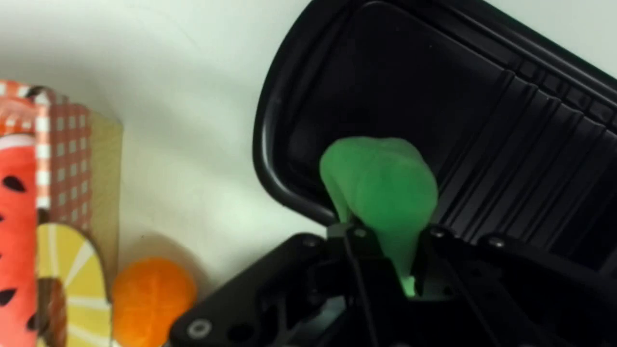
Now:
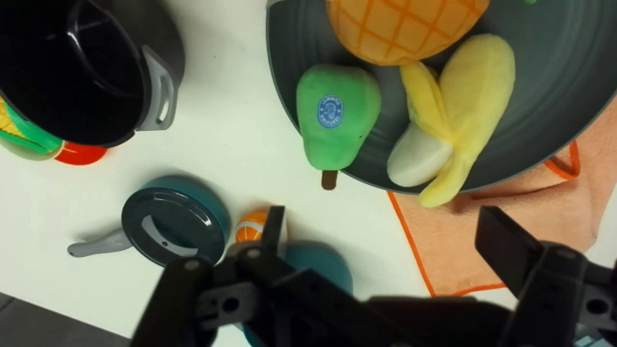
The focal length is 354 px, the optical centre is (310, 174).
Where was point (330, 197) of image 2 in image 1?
out of view
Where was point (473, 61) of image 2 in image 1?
out of view
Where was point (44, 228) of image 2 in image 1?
out of view
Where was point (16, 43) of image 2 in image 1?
out of view
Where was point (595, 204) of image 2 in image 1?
out of view
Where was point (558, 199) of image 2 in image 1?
out of view
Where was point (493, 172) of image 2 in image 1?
out of view
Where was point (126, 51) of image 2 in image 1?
out of view
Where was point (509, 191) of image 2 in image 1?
out of view
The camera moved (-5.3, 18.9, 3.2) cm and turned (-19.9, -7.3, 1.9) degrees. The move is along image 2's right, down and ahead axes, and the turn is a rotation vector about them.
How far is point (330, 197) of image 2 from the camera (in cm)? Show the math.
Same point in image 1: out of view, so can't triangulate
Depth: about 36.2 cm
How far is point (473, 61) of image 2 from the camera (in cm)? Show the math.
Same point in image 1: out of view, so can't triangulate
Depth: about 24.0 cm
